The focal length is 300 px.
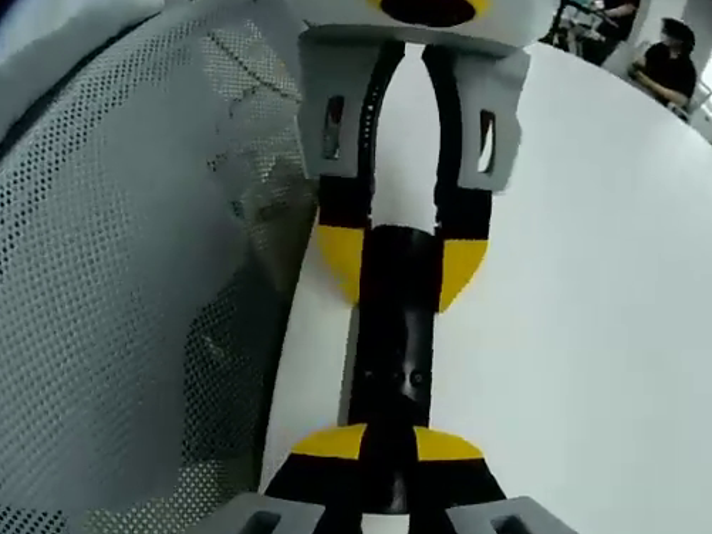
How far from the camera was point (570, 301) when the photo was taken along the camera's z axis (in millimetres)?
163

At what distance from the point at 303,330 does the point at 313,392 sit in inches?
1.40

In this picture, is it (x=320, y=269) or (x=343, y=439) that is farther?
(x=320, y=269)

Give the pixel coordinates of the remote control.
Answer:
(391, 344)

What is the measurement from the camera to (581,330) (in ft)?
0.503

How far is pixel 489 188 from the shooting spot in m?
0.120

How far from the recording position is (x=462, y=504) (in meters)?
0.050

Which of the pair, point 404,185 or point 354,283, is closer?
point 354,283

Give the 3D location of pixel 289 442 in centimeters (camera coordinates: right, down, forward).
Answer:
(-3.7, 9.1, 13.5)

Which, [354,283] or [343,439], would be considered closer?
[343,439]

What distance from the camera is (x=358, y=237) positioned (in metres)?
0.141

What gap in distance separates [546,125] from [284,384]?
35.5cm

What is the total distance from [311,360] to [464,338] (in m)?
0.085

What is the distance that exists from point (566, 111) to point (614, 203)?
0.169 meters

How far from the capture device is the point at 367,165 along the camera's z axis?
0.426 feet

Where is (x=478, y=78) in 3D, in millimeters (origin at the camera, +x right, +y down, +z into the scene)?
(46, -76, 95)

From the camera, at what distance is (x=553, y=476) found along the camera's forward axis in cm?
11.2

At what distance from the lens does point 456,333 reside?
160mm
